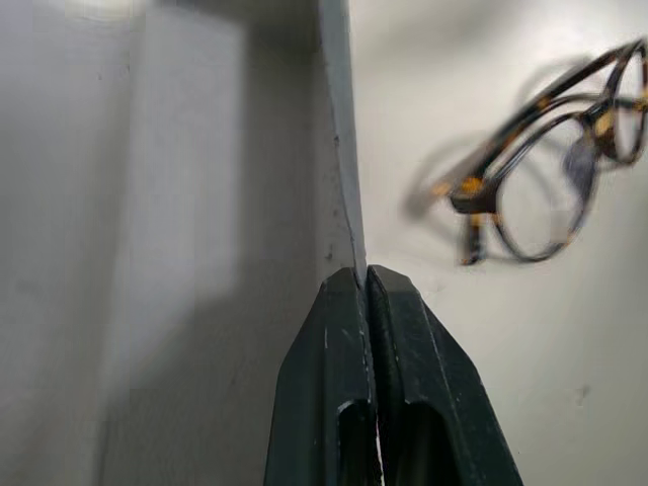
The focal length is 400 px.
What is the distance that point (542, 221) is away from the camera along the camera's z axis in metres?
0.155

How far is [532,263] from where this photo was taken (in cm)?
14.8

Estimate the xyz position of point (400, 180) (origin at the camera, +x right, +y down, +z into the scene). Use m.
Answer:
(0.027, -0.023, 0.144)

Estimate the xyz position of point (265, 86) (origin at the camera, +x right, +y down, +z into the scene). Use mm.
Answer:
(-20, -53, 135)

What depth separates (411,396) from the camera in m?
0.059

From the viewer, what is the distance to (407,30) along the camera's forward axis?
163 millimetres

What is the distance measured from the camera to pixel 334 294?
0.078m

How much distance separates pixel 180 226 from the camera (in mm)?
115

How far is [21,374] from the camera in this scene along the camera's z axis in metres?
0.096

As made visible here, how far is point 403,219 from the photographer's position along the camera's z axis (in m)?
0.140

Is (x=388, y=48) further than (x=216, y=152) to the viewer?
Yes

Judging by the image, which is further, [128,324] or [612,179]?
[612,179]

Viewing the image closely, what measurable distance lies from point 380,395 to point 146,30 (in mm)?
135

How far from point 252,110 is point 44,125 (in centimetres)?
6.2

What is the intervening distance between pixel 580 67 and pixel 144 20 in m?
0.184

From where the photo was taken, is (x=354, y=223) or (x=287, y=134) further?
(x=287, y=134)

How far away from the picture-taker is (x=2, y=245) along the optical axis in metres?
0.104

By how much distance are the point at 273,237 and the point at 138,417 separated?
59 mm

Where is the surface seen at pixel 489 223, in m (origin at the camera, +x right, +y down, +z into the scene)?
(0.061, -0.008, 0.149)

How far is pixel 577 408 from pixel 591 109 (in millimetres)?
124

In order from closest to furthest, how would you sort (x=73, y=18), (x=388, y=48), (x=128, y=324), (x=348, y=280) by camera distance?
1. (x=348, y=280)
2. (x=128, y=324)
3. (x=73, y=18)
4. (x=388, y=48)

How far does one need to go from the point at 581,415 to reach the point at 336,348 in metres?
0.118

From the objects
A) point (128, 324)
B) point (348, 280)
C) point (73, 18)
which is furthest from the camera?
point (73, 18)
